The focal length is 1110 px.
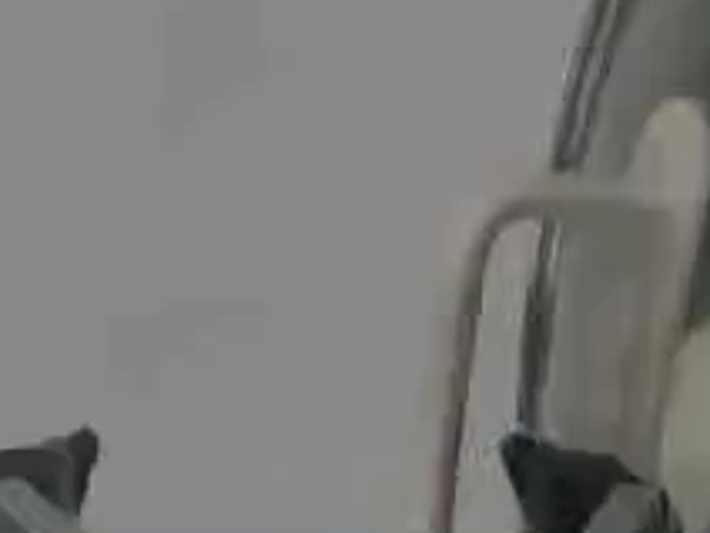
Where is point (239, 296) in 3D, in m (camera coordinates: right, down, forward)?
(-0.060, 0.014, 0.557)

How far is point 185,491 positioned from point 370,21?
0.25 meters

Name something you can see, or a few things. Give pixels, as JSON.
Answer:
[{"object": "pale handle", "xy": [460, 343]}]

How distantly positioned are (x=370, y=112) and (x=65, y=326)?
7.36 inches

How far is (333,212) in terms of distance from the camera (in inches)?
22.06

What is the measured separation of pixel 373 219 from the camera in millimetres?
564

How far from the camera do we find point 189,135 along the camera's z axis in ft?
1.79

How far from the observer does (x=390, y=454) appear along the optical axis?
57.7cm

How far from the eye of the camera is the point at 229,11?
0.54m

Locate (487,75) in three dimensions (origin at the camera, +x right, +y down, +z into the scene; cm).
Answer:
(6.6, -9.8, 56.8)

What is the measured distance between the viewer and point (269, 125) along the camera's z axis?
55.1 centimetres

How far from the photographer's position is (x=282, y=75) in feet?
1.80

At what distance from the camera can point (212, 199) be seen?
550 mm

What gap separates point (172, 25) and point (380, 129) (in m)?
0.12

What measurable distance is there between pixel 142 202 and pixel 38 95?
7.4 centimetres
